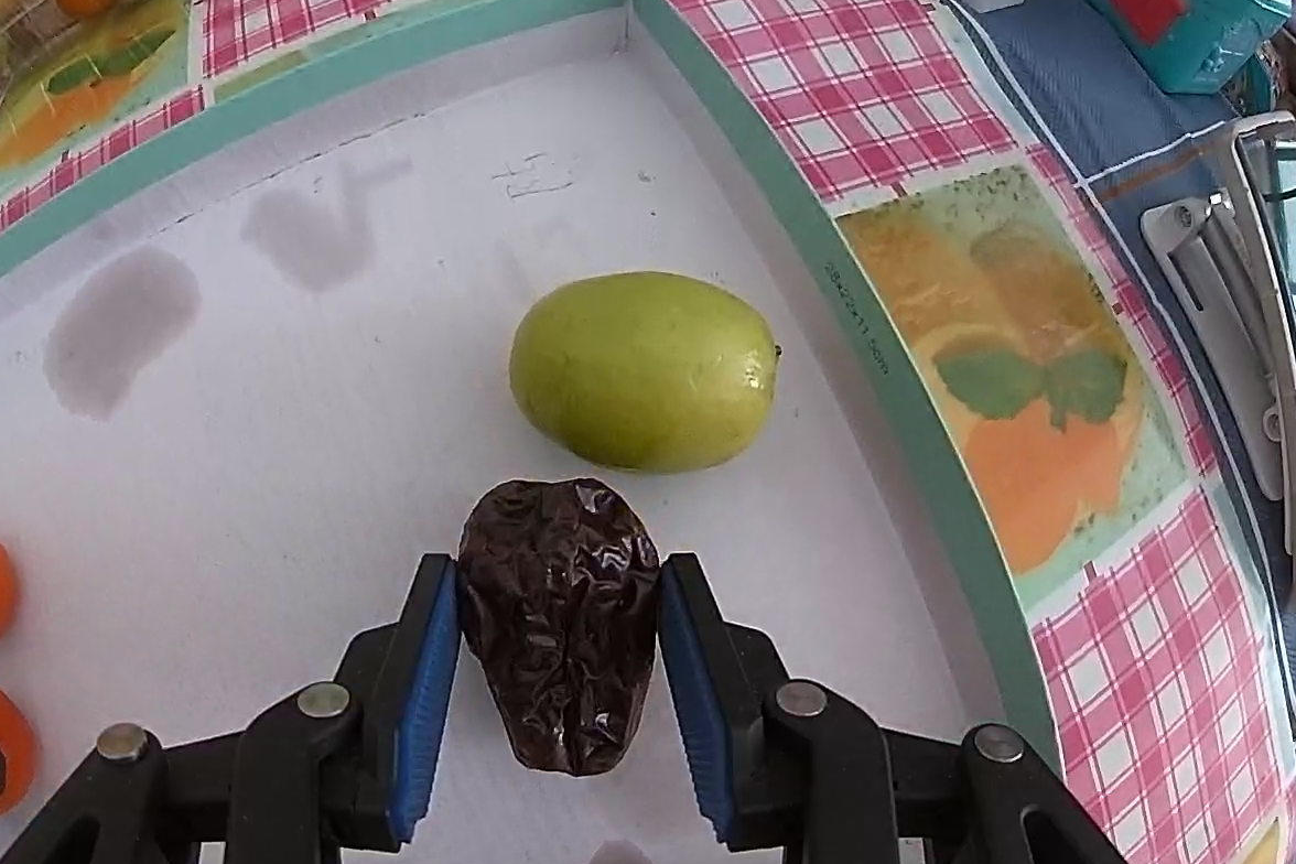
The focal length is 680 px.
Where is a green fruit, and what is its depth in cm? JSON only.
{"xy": [650, 371], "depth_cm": 11.3}
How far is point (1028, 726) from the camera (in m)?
0.101
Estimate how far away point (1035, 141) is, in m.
0.171
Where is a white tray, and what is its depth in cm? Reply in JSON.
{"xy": [332, 282], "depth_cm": 16.3}
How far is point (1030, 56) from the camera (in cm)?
18.0
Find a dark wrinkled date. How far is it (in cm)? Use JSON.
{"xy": [558, 565], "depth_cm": 10.6}
